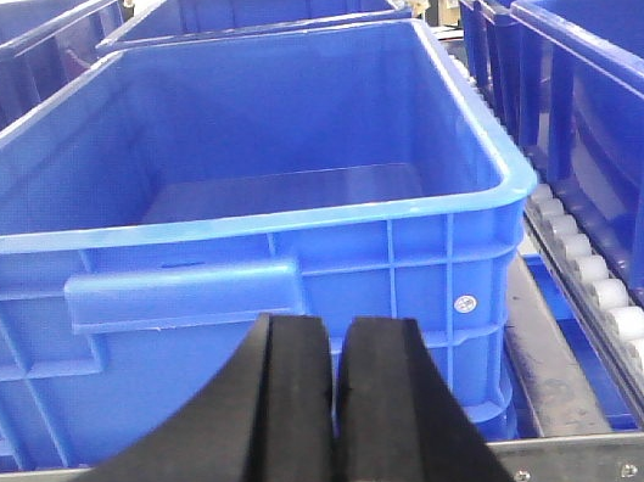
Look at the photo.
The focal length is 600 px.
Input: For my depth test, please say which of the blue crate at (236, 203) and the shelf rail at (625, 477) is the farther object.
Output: blue crate
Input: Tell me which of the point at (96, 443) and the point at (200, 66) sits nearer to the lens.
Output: point at (96, 443)
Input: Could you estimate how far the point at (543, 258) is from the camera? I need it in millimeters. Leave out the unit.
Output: 568
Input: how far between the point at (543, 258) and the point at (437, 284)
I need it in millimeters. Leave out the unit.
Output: 327
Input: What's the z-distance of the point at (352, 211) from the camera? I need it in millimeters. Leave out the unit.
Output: 260
